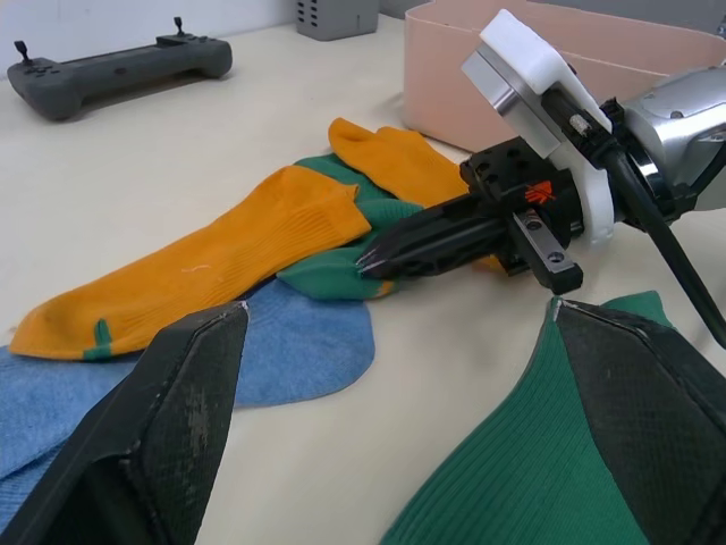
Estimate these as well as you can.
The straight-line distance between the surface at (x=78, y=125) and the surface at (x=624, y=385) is 0.462 meters.
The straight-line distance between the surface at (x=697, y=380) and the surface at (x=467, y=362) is 0.162 meters.
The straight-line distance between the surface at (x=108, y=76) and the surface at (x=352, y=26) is 0.378 meters.
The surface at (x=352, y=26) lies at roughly 0.661 meters from the camera.
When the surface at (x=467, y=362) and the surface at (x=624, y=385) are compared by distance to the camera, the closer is the surface at (x=624, y=385).
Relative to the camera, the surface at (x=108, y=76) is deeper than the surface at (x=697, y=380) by 0.350 meters.
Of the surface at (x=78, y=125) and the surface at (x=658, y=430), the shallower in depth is the surface at (x=658, y=430).
